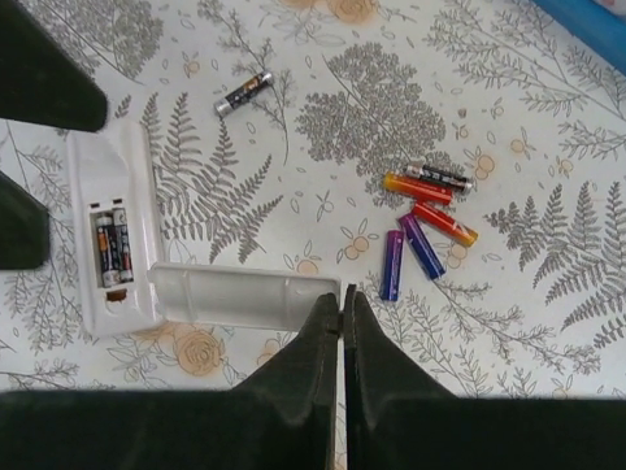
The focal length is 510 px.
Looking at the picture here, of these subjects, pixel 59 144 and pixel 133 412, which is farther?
pixel 59 144

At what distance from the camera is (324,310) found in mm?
127

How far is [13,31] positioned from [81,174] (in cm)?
16.2

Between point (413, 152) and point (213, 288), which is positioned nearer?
point (213, 288)

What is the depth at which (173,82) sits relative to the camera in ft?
1.13

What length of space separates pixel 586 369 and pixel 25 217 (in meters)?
0.30

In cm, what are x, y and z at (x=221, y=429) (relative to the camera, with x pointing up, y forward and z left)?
(-1.3, 3.4, 0.6)

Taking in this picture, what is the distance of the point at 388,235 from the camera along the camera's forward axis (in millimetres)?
310

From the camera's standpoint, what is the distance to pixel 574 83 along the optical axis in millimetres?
326

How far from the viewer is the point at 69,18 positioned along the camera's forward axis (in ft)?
1.18

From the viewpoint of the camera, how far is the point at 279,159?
33.0 centimetres

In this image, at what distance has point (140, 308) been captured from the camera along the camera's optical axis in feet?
0.97

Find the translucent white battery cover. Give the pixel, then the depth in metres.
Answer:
[244,299], 0.159 metres

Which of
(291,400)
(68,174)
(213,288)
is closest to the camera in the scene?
(291,400)

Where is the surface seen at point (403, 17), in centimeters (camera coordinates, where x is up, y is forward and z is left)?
(14.7, 34.2, -6.1)

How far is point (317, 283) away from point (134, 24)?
0.28 meters

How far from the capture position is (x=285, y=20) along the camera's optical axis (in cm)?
34.7

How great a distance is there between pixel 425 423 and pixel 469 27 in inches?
13.96

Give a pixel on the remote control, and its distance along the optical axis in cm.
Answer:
(114, 248), 30.8 cm
